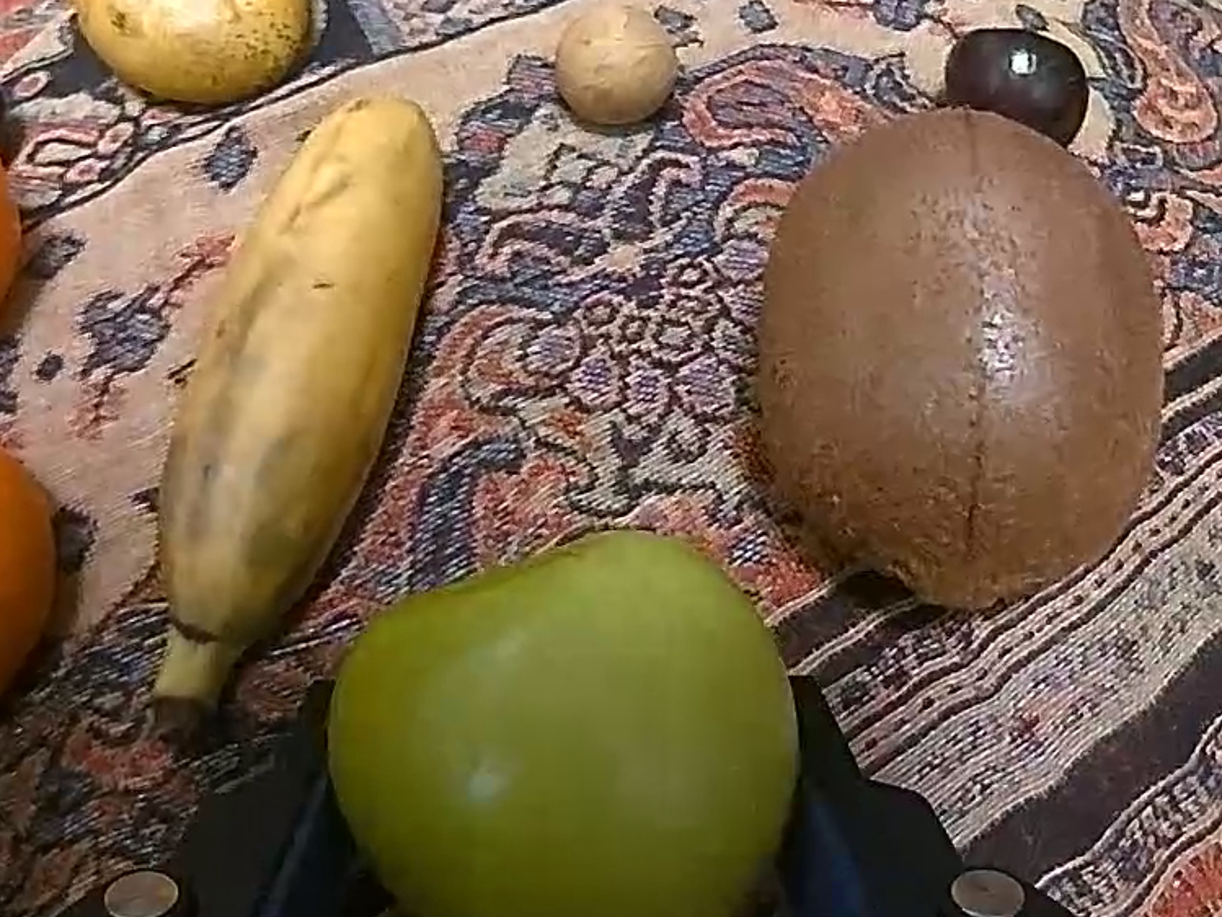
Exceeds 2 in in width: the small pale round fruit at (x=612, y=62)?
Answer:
no
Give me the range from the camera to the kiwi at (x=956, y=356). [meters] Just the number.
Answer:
0.107
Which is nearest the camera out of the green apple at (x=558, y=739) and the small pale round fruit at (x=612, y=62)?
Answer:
green apple
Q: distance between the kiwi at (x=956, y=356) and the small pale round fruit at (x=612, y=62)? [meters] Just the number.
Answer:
0.088
